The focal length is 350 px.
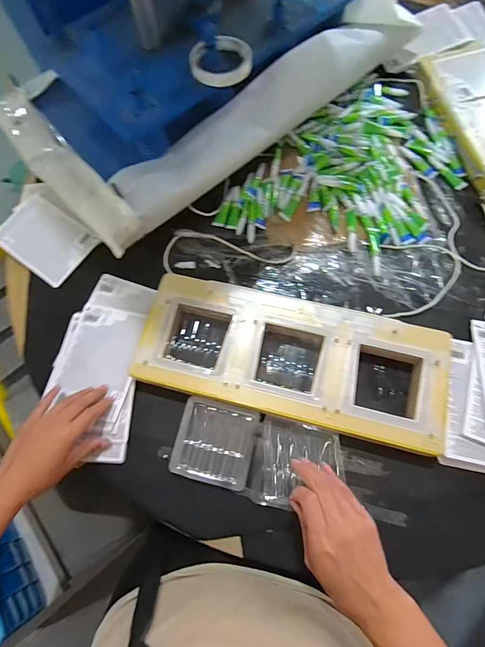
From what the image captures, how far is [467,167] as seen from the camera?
0.61 meters

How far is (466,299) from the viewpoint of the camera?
544mm

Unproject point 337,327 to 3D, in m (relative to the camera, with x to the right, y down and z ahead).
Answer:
(0.135, 0.006, 0.498)

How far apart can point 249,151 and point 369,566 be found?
58.2 centimetres

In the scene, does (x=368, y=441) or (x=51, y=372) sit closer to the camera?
(x=368, y=441)

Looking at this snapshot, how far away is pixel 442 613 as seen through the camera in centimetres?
107.1

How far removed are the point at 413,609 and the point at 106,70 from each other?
0.78m

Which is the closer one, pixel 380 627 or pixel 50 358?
pixel 380 627

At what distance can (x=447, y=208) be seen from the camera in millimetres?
594

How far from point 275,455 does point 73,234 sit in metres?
0.49

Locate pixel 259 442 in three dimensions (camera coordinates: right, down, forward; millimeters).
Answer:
(23, 161, 473)

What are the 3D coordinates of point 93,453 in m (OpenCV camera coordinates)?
(-0.199, 0.174, 0.468)

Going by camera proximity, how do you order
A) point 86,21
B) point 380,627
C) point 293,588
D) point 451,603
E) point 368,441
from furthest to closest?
point 451,603, point 86,21, point 368,441, point 293,588, point 380,627

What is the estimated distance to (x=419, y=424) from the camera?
45.1 centimetres

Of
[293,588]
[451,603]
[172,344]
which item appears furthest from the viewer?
[451,603]

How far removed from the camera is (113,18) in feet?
1.86

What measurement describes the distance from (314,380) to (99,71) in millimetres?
566

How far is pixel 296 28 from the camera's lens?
565 mm

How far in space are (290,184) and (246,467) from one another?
46.9 cm

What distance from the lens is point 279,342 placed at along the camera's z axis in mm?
515

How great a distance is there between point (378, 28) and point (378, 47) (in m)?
0.03

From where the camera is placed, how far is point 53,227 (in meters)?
0.61

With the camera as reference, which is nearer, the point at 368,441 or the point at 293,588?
the point at 293,588
